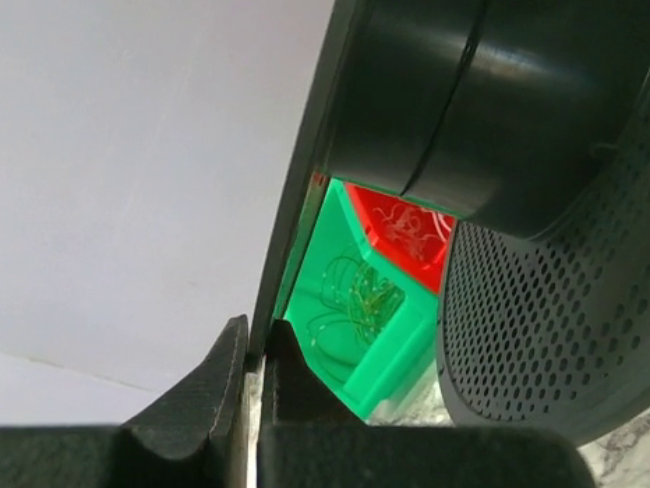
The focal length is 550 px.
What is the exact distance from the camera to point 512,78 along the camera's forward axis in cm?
12.5

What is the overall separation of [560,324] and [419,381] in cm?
30.4

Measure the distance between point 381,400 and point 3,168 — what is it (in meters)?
0.496

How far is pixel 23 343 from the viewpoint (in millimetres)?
736

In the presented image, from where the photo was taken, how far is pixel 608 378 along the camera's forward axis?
0.327ft

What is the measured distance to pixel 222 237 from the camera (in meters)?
0.685

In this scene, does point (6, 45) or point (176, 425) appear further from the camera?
point (6, 45)

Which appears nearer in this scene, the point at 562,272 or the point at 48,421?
the point at 562,272

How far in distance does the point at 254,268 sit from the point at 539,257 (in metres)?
0.595

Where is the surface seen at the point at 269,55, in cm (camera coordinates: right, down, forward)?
(-5.8, -19.7, 57.3)

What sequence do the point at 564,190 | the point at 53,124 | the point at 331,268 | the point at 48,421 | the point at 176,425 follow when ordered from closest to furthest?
1. the point at 176,425
2. the point at 564,190
3. the point at 331,268
4. the point at 53,124
5. the point at 48,421

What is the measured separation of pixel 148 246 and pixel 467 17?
61.4 centimetres

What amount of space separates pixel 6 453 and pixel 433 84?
11.7cm

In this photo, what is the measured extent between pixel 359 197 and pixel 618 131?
313 millimetres

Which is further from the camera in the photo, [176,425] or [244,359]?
[244,359]

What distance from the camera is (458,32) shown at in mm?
123

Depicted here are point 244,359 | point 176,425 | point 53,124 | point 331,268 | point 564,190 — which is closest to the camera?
point 176,425

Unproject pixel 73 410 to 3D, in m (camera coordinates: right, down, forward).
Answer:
(-0.346, 0.229, 0.717)

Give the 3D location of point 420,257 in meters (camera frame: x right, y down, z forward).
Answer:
(0.065, 0.009, 0.380)

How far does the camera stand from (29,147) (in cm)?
59.0

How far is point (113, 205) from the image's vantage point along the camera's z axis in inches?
25.28

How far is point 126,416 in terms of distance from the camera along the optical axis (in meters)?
0.754

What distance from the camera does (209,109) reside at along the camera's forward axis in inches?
23.45
